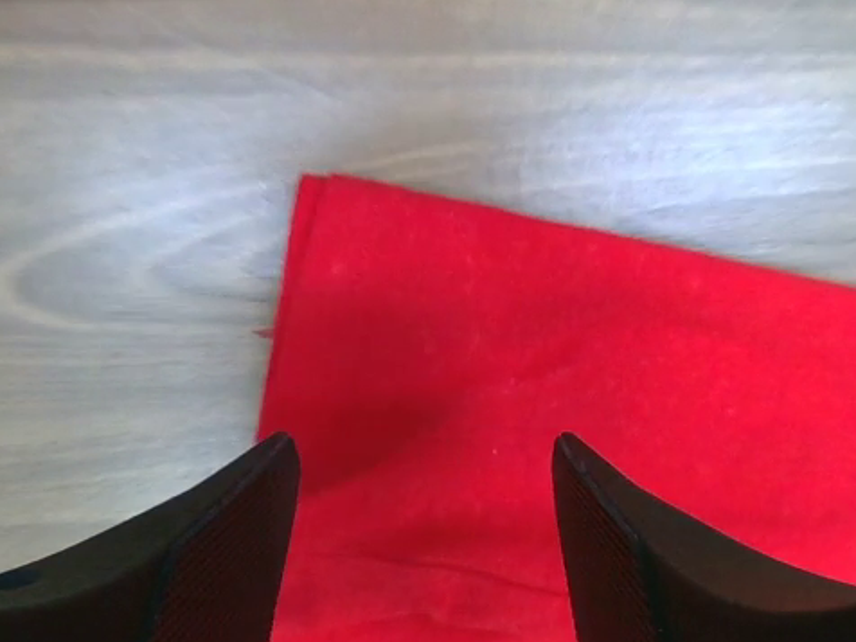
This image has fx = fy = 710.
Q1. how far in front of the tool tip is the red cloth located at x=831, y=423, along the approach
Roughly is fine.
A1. 3 centimetres in the pointing direction.

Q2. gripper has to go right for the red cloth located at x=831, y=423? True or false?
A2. True.

